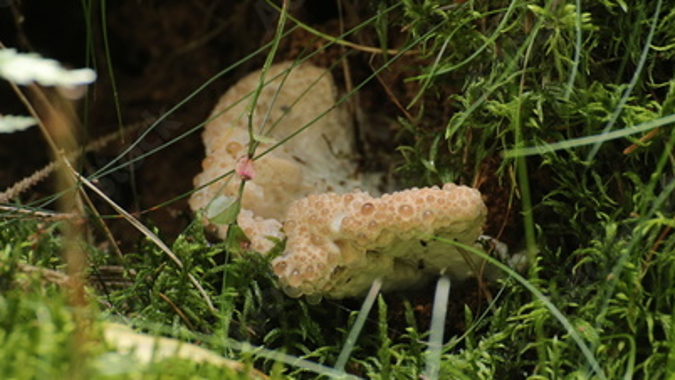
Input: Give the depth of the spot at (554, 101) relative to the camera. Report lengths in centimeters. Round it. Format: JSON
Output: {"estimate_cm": 38}
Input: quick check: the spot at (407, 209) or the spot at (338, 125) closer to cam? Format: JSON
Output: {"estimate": "spot at (407, 209)"}
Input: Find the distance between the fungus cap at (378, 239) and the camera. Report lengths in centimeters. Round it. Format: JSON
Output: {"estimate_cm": 37}
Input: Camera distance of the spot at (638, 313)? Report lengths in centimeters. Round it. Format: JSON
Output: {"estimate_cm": 35}
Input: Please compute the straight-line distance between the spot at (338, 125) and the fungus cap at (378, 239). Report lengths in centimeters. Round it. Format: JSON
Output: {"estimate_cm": 11}
